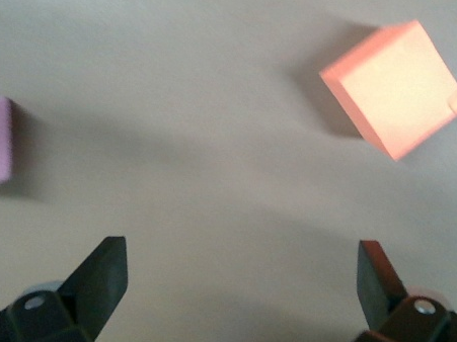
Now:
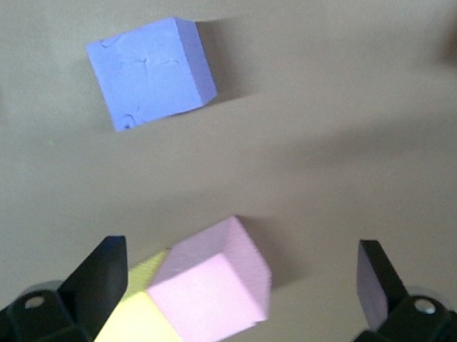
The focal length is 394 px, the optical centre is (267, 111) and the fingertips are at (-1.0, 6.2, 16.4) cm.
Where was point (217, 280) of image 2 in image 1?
out of view
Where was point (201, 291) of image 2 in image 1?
out of view
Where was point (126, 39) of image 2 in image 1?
out of view
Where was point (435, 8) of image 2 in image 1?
[306, 23]
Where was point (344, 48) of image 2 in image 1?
[211, 5]
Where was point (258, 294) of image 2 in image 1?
out of view
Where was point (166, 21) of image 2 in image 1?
out of view
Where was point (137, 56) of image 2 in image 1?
out of view
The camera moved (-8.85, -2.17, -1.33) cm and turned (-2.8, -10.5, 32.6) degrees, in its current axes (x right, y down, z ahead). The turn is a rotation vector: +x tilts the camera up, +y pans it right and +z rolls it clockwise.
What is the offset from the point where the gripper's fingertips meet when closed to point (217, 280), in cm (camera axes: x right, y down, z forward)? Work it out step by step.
In image 1: out of view, so can't triangulate
Depth by eye ~ 27.2 cm
Right of the camera = (x - centre x) * depth / focal length = (217 - 267) * 27.2 / 394 = -3.5 cm
Down from the camera = (y - centre y) * depth / focal length = (280 - 111) * 27.2 / 394 = 11.7 cm
Offset = (right, down, depth) - fingertips = (-3.5, 11.7, 27.2) - (-1.0, 6.2, 16.4) = (-2.5, 5.5, 10.8) cm
Between the fingers? no
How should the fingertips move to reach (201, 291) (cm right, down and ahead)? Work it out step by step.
In image 1: out of view, so can't triangulate
Depth by eye ~ 27.4 cm
Right of the camera ~ -4.7 cm
Down from the camera ~ 12.7 cm
Offset = (right, down, depth) - fingertips = (-4.7, 12.7, 27.4) - (-1.0, 6.2, 16.4) = (-3.7, 6.5, 11.0) cm
Between the fingers? no
